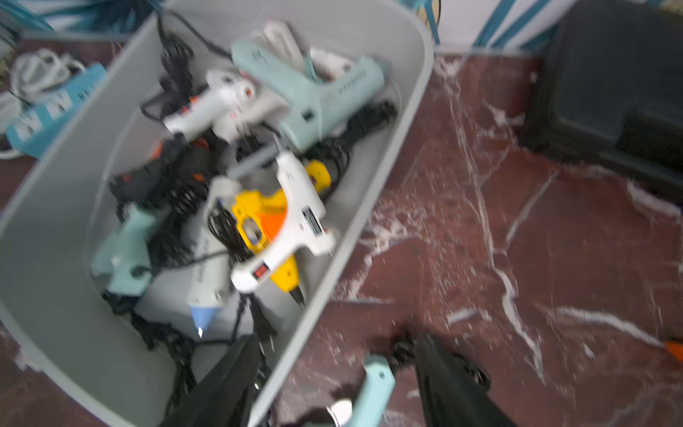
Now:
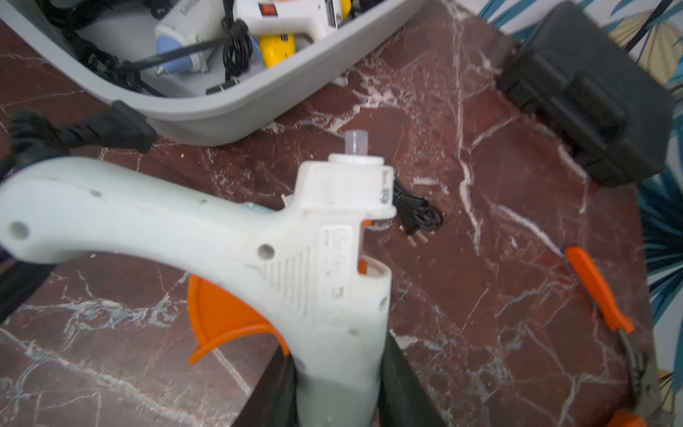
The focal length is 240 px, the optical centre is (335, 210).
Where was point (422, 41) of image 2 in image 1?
[416, 133]
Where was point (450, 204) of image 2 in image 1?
[497, 331]
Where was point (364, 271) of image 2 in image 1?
moved
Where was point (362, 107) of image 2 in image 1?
[373, 255]
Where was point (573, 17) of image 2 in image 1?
[606, 23]
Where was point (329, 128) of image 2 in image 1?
[348, 297]
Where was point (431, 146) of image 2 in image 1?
[457, 267]
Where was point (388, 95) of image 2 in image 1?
[396, 226]
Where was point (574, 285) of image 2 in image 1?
out of view
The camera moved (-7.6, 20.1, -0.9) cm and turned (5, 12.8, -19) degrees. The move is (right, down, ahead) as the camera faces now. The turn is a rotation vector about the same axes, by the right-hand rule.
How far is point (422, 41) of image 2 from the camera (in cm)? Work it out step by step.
Same point in image 1: (416, 133)
Lens distortion: small, but non-square pixels can throw off triangulation
Depth by eye ≈ 36.5 cm
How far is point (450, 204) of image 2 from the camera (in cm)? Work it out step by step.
Same point in image 1: (497, 331)
Lens distortion: small, but non-square pixels can throw off triangulation
Depth by eye ≈ 29.4 cm
